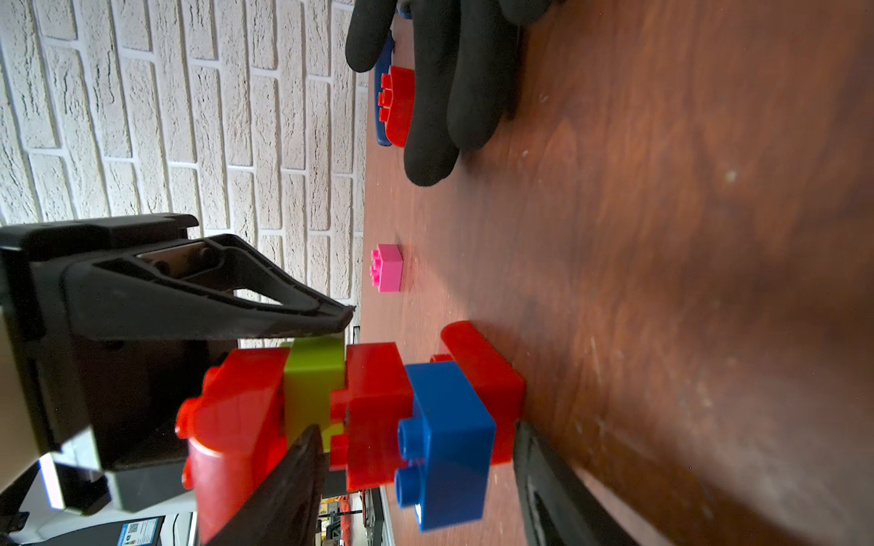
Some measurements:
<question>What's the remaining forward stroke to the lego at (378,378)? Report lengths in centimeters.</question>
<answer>1.1 cm.</answer>
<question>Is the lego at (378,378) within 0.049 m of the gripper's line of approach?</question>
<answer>Yep.</answer>
